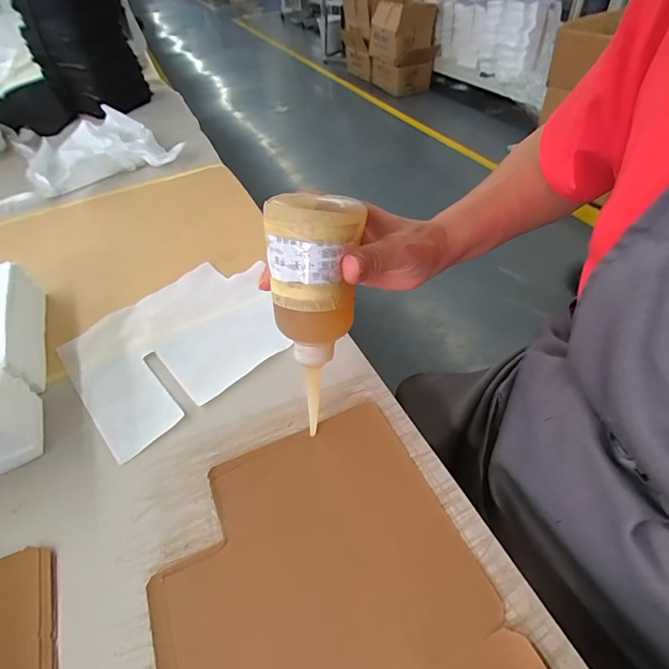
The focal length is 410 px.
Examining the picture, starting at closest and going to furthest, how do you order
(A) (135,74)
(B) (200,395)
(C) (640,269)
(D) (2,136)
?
(C) (640,269)
(B) (200,395)
(D) (2,136)
(A) (135,74)

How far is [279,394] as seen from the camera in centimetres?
35.6

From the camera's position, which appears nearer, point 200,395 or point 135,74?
point 200,395

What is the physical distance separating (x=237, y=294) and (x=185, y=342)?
8.1 cm

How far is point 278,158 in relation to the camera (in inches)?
98.57

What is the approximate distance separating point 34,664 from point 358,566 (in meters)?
0.197

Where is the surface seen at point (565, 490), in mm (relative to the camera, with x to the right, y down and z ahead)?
(151, 102, 266)

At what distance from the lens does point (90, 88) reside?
82.8cm

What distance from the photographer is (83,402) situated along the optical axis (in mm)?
367

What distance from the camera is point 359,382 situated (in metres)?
0.358

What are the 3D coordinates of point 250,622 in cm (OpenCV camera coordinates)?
(-5.0, 17.4, 24.5)

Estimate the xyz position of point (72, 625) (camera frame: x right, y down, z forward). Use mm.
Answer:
(-162, 180, 251)

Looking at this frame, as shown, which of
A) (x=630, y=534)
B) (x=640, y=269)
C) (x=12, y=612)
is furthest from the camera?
(x=12, y=612)

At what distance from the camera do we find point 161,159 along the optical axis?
2.172 ft

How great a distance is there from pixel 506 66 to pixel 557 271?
1431mm

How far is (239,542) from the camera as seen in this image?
10.92 inches

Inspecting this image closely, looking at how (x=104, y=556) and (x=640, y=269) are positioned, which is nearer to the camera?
(x=640, y=269)

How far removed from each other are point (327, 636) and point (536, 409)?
0.682 feet

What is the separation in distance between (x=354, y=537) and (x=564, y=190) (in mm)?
315

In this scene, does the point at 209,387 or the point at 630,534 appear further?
the point at 209,387

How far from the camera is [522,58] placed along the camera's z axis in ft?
7.124

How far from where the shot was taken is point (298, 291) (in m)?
0.257

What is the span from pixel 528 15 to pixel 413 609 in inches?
108.50
